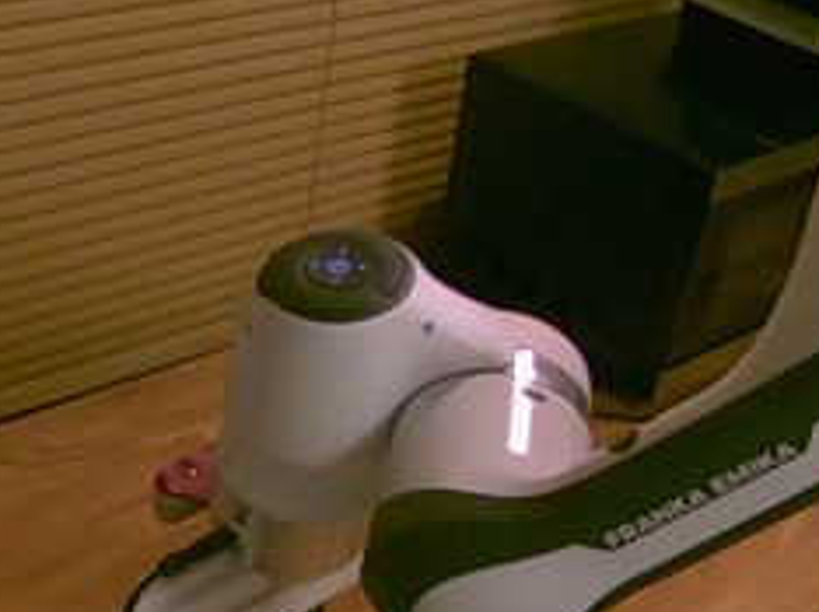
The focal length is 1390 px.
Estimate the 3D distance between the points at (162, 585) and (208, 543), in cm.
3.2
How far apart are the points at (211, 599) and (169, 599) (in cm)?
2.2
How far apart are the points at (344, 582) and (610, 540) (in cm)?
26.5
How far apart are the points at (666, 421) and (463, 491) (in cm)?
8.9
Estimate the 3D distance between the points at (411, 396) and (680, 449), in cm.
14.9
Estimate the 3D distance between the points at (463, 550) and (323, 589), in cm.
22.7
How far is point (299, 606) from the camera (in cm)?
78.7
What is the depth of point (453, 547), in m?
0.576
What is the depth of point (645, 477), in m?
0.545
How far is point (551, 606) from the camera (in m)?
0.580
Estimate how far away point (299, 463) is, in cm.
66.0
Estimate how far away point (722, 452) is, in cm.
53.2
